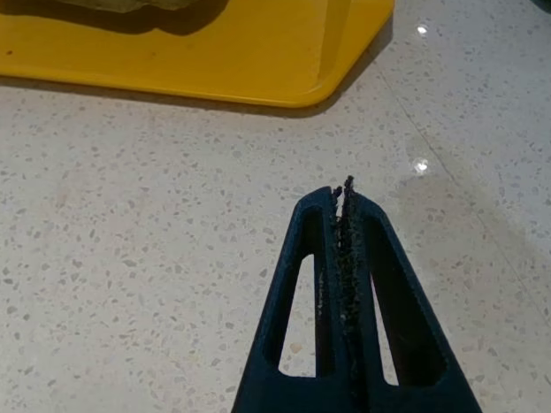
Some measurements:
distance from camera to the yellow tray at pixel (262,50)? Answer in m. 0.347
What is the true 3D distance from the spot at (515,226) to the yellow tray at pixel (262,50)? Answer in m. 0.176
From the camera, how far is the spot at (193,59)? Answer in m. 0.341
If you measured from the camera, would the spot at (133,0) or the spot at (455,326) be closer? spot at (455,326)
